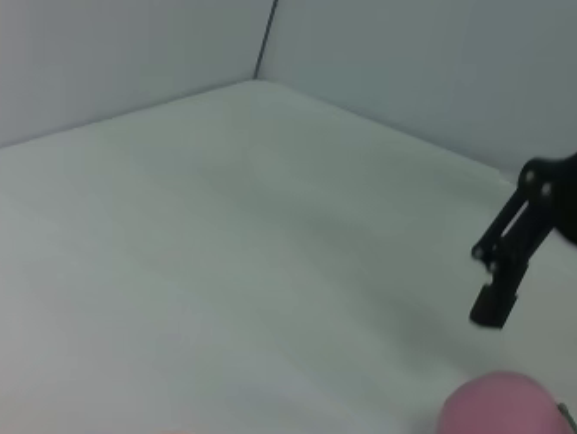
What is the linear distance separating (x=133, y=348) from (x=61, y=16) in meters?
0.249

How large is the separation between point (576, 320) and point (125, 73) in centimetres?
33.4

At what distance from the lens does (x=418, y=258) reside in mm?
641

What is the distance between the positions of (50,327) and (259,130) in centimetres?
34.8

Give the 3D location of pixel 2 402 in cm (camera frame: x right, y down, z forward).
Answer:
(-11.1, 7.2, 40.7)

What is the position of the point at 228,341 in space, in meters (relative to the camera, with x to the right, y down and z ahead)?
(-0.028, 0.058, 0.493)

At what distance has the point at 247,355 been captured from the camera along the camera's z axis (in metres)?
0.486

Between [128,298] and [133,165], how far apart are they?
17.1cm

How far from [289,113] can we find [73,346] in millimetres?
420

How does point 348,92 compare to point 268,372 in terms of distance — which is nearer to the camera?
point 268,372

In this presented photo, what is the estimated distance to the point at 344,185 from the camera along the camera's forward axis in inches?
28.39

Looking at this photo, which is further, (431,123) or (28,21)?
(431,123)

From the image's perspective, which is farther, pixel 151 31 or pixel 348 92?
pixel 348 92

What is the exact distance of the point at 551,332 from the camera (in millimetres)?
594

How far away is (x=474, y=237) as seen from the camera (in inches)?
27.36

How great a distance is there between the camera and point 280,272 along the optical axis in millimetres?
574

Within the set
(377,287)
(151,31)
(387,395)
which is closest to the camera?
(387,395)

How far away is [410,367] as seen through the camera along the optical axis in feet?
1.691

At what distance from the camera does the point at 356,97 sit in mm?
877

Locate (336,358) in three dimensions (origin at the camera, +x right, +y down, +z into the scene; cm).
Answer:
(2.3, 6.8, 50.3)

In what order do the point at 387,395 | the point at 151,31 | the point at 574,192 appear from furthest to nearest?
the point at 151,31, the point at 387,395, the point at 574,192

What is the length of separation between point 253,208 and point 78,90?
0.457 feet

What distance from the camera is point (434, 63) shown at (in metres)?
0.843
